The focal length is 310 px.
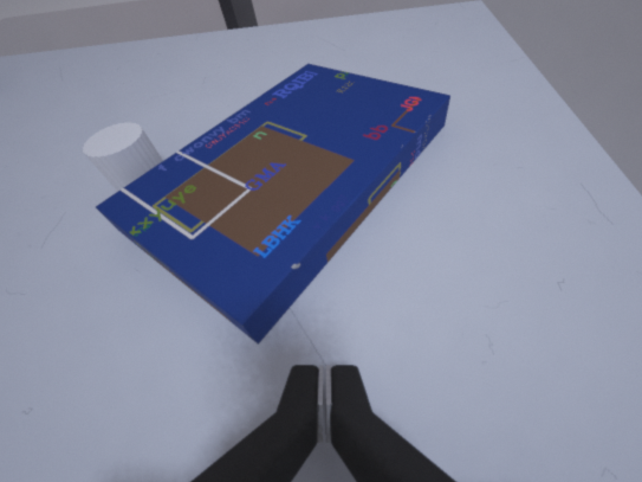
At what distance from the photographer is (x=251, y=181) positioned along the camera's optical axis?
15.8 cm

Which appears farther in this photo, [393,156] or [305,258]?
[393,156]

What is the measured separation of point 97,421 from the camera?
11.7 cm

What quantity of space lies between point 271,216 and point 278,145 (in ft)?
0.177

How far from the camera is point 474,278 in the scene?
0.432 ft

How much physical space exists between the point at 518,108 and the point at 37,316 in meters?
0.299

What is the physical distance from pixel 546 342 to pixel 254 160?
0.155 meters

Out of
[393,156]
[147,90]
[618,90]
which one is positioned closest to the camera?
[393,156]

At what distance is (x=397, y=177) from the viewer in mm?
171

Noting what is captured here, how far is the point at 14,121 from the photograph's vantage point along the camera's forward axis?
0.939 ft

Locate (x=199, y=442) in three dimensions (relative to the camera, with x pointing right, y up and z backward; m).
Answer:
(-0.042, -0.070, -0.108)

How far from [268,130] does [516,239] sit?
0.473 feet

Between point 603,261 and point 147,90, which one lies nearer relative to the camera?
point 603,261

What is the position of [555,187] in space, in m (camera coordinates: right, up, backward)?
(0.122, 0.028, -0.157)

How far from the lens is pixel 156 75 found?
1.022ft

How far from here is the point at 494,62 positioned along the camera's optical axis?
244mm

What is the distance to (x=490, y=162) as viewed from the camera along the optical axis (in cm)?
17.5
